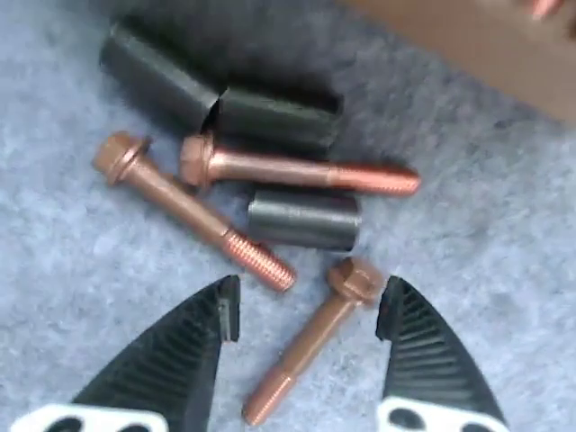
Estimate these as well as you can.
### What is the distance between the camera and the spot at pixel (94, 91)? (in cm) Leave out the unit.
13.6

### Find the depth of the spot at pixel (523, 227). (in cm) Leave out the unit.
14.4

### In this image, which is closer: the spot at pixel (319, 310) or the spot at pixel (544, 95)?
spot at pixel (544, 95)

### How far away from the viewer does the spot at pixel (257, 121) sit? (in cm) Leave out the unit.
12.1

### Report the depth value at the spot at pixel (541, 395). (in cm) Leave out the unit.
16.0

